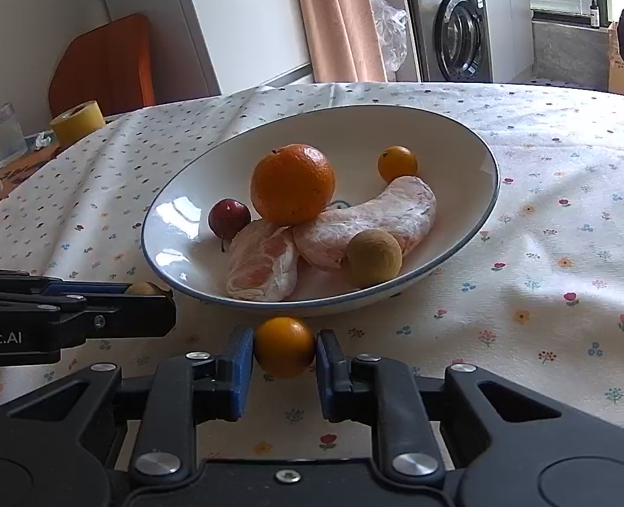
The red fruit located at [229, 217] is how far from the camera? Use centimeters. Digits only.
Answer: 26
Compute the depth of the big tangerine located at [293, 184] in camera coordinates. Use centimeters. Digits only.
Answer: 21
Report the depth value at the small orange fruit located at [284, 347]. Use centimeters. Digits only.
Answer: 12
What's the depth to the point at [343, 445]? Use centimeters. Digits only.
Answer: 16
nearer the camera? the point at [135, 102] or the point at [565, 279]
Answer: point at [565, 279]
